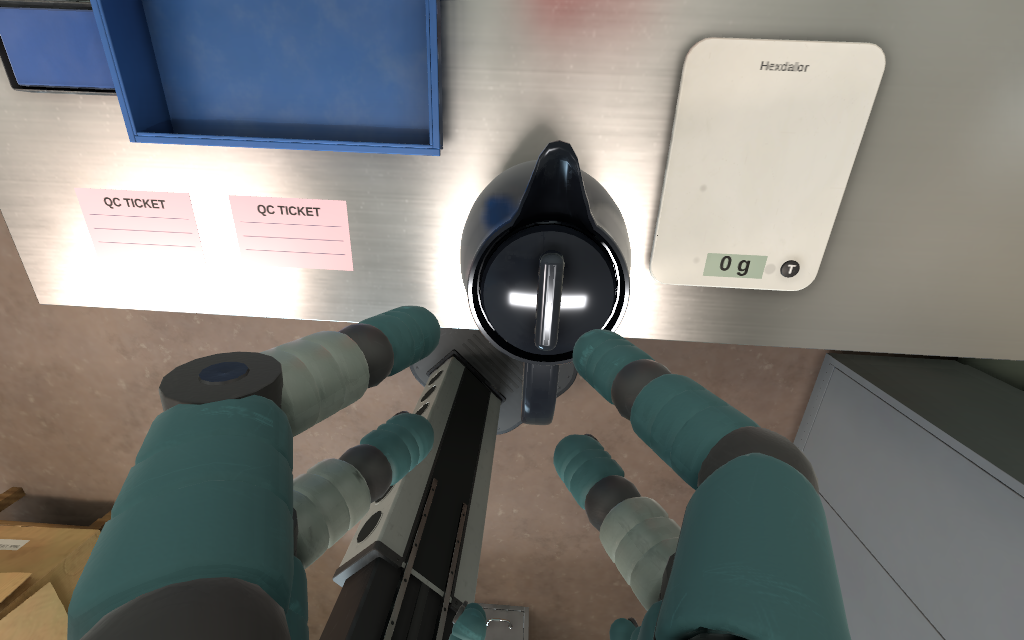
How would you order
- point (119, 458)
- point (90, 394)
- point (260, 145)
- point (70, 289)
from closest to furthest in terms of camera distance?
point (260, 145), point (70, 289), point (90, 394), point (119, 458)

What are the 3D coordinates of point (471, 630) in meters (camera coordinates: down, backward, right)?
(0.139, -0.182, -0.018)

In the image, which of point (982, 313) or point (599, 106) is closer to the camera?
point (599, 106)

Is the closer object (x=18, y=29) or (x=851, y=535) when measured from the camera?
(x=18, y=29)

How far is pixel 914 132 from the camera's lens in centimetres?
38.1

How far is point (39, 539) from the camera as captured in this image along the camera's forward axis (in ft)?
5.266

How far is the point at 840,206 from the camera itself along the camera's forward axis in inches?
16.05

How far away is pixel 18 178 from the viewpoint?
437 mm

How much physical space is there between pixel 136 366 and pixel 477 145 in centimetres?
189.4

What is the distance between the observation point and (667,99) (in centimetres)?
38.0

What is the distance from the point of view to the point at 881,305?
0.443 metres

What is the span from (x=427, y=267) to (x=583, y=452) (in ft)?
1.189

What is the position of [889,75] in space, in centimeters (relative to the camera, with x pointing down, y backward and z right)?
(-21.9, -36.5, 33.9)

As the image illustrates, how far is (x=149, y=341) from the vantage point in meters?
1.545

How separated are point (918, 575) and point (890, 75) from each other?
52.20 inches

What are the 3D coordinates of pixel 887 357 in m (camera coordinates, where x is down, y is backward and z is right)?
(0.130, -1.413, 1.303)

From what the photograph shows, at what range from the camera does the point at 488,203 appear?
0.256m

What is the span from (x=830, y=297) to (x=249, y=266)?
2.117ft

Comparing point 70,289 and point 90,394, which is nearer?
point 70,289

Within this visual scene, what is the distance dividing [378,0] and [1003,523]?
147.5 cm

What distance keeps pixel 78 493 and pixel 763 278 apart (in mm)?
2792

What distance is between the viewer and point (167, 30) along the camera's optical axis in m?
0.377

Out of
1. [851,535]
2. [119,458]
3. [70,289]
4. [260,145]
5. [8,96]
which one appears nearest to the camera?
[260,145]
